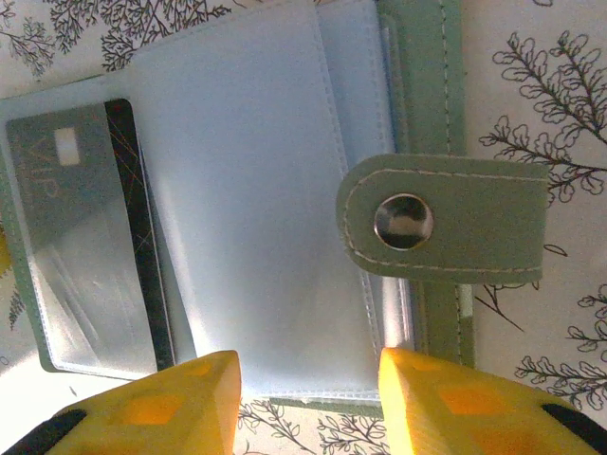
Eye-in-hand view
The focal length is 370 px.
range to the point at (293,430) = 4.6 in
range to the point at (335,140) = 3.3 in
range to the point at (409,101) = 3.3 in
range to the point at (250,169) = 3.5 in
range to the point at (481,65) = 3.0 in
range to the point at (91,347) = 5.1 in
